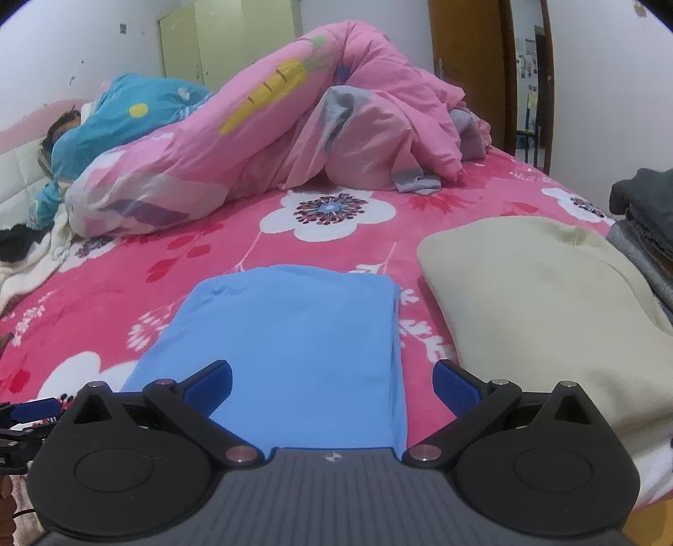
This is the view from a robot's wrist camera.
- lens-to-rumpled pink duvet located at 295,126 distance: 0.618m.
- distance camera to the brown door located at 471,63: 1.718m.
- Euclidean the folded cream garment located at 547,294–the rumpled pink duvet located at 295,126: 0.610m.
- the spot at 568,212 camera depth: 0.474m.
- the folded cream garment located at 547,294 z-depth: 0.180m.
